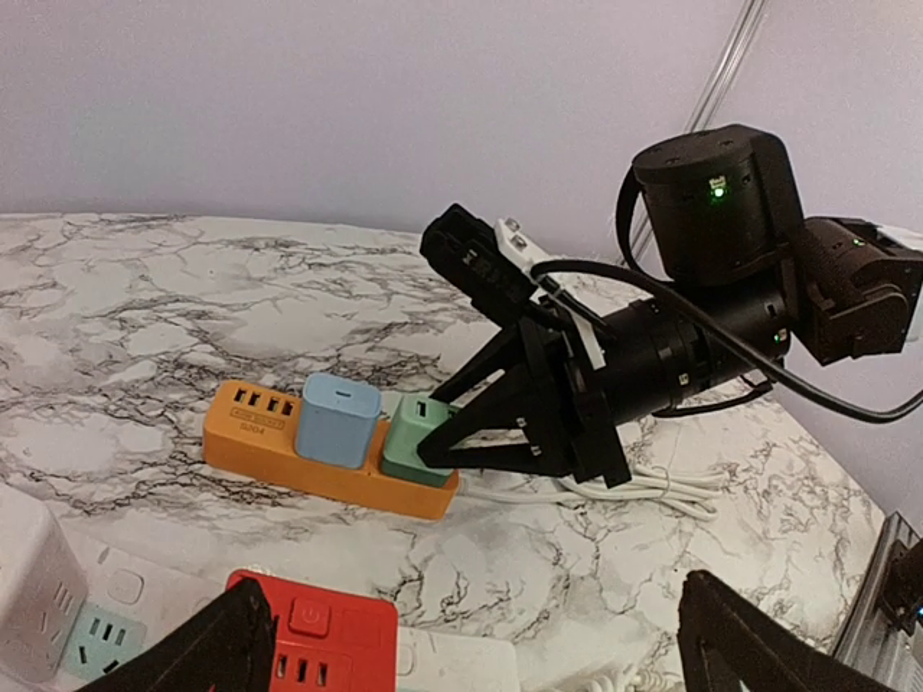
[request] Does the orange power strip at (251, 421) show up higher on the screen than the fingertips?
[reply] Yes.
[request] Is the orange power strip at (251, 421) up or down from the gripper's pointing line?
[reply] Down.
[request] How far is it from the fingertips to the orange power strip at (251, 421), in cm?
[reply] 21.6 cm.
